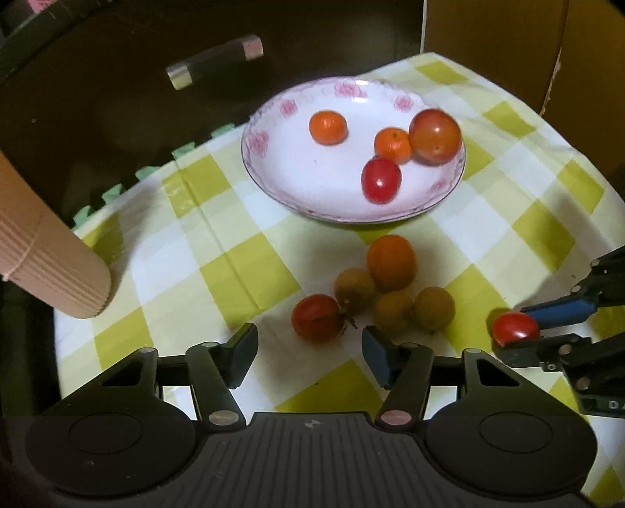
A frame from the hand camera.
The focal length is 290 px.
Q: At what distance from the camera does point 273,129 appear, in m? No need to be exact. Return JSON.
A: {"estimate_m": 0.24}
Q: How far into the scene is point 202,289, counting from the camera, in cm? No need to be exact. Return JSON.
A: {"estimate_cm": 20}
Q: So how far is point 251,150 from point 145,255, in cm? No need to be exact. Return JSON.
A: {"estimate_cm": 12}
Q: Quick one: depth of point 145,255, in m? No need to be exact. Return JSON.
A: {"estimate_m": 0.21}
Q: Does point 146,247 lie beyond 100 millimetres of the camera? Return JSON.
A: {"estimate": true}
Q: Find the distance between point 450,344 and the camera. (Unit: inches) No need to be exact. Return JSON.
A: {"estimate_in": 7}
